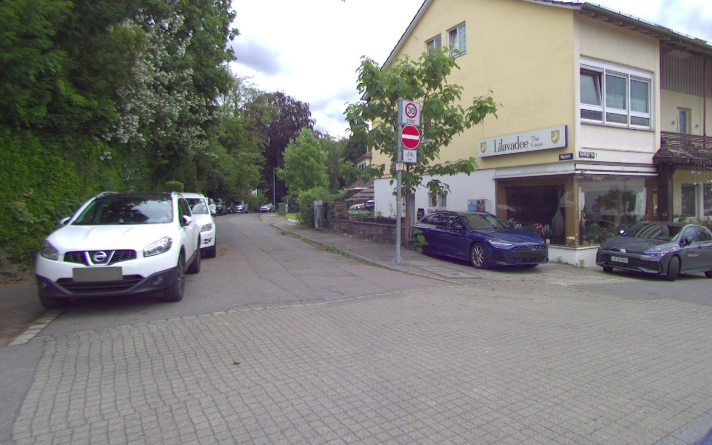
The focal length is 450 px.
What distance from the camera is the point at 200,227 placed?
9450 millimetres

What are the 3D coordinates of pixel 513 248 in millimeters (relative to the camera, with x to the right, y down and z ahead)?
(3816, 594, 10877)

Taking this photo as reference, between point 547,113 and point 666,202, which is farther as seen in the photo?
point 666,202

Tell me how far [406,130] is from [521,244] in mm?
3893

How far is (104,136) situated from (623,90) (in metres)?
15.0

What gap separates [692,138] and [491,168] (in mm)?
7237

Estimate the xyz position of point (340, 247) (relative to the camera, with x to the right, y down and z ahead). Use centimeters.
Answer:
(-47, 73, 1407)

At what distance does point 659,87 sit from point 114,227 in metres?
19.3

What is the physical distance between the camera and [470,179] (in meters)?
16.5

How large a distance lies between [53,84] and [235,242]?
7928mm

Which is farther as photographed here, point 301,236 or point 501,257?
point 301,236

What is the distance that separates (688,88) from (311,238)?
54.3ft

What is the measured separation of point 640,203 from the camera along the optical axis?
14911 millimetres

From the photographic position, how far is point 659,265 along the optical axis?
10853 millimetres

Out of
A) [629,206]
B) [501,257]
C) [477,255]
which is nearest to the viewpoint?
[501,257]

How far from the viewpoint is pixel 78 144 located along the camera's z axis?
9.67 metres

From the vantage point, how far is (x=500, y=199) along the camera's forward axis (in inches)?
604

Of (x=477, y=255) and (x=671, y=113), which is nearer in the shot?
(x=477, y=255)

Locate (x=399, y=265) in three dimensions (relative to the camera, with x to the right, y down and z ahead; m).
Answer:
(1.03, 0.97, 10.53)

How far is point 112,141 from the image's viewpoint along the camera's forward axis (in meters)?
11.1

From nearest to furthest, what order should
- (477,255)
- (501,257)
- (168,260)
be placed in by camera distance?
(168,260) → (501,257) → (477,255)

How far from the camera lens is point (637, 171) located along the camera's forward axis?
1402 centimetres

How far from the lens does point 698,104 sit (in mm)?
18614
